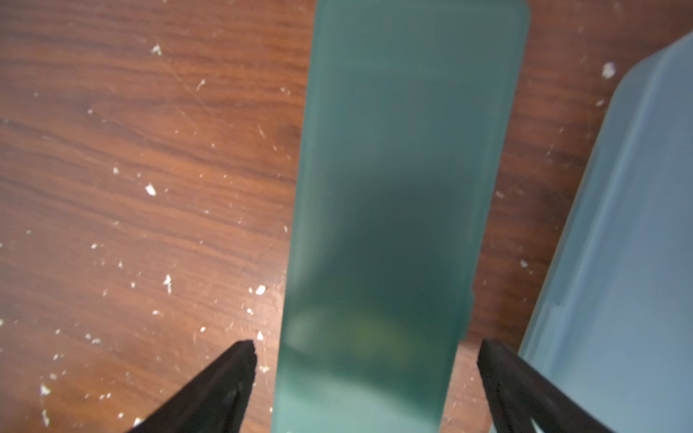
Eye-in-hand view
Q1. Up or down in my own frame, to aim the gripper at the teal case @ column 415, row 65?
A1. up

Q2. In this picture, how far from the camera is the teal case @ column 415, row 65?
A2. 89 mm

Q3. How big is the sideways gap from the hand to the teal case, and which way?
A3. right: 21 mm

